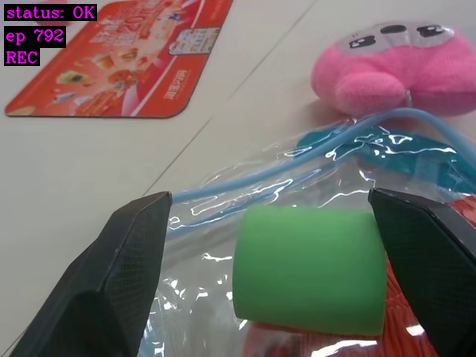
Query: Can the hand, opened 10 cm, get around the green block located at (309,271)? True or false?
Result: true
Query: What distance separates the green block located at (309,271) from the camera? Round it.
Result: about 9 cm
